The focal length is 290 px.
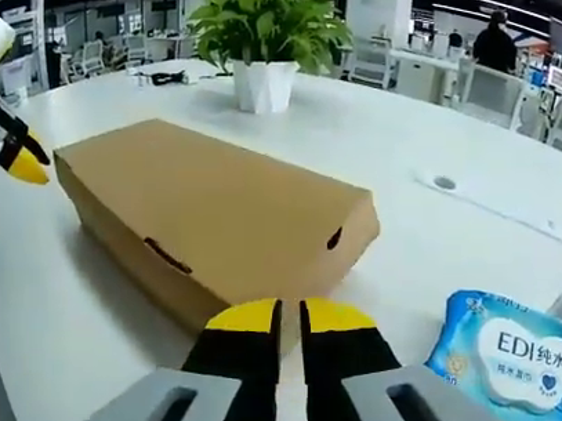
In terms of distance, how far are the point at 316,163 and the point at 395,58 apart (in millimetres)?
2940

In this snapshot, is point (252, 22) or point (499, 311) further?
point (252, 22)

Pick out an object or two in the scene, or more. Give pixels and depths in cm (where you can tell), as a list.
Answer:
- blue wipes packet [519, 370]
- potted plant [268, 39]
- box [220, 210]: 20.1 cm

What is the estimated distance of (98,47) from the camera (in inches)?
158.46

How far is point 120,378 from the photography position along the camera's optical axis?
173mm

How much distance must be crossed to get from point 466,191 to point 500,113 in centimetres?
174.7

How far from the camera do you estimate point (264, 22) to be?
46.2cm

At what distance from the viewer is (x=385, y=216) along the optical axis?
355 millimetres

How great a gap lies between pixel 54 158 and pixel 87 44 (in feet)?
18.36

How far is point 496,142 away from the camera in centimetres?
60.5

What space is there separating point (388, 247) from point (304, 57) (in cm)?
45.9

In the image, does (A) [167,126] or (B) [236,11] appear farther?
(B) [236,11]

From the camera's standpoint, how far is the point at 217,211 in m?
0.20

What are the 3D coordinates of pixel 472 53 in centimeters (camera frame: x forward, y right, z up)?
(183.9, 167.0, 130.6)

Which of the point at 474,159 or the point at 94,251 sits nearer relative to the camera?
the point at 94,251

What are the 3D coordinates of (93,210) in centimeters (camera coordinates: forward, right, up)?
(22.1, -16.7, -0.5)

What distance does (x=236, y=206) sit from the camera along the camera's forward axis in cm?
20.4

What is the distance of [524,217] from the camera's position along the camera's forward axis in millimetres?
346
